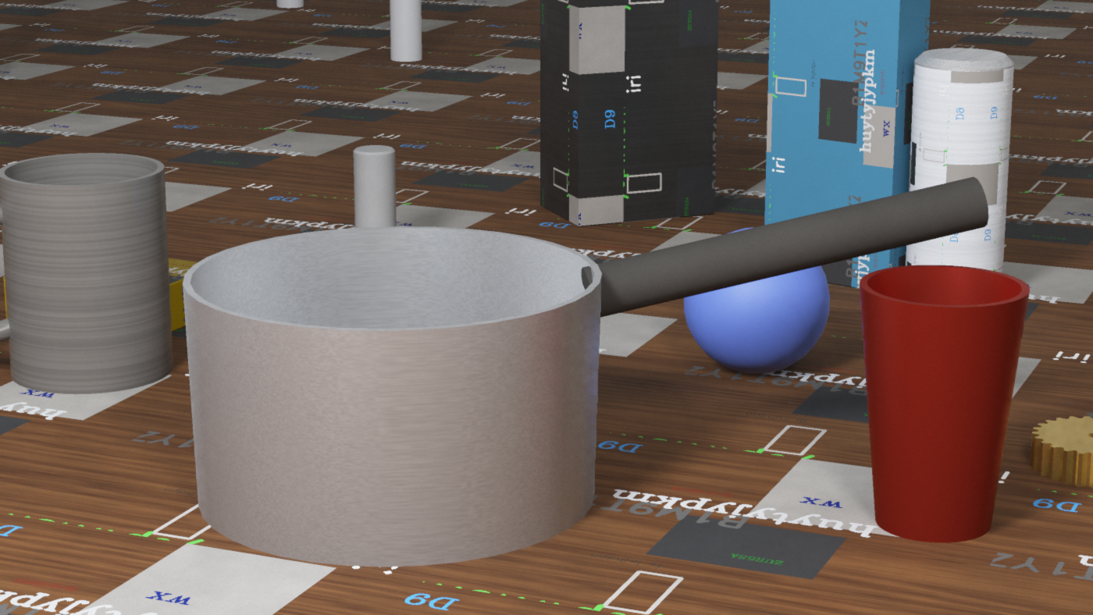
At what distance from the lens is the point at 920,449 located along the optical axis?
89.3cm

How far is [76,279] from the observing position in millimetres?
1079

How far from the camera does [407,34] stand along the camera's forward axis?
6.724ft

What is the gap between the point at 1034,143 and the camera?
1.691 metres

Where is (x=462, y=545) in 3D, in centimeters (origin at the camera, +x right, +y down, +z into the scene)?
(-3.2, 9.2, 88.3)

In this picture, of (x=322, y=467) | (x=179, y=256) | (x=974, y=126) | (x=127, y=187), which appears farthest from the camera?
(x=179, y=256)

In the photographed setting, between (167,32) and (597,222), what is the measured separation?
91.5cm

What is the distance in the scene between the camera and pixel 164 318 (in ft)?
3.657

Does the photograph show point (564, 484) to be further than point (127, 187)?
No

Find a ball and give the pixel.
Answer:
(761, 321)

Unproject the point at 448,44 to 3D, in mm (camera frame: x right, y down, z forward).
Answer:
(-92, -248, 2156)

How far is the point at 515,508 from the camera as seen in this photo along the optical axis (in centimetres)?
89.1

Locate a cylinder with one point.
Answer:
(375, 186)

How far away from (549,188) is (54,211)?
462 millimetres

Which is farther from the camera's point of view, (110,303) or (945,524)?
(110,303)

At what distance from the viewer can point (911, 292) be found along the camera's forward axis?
3.052 feet

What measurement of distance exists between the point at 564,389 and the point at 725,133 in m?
0.854

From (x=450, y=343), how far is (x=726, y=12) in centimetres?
155.1

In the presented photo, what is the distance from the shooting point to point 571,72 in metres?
1.414
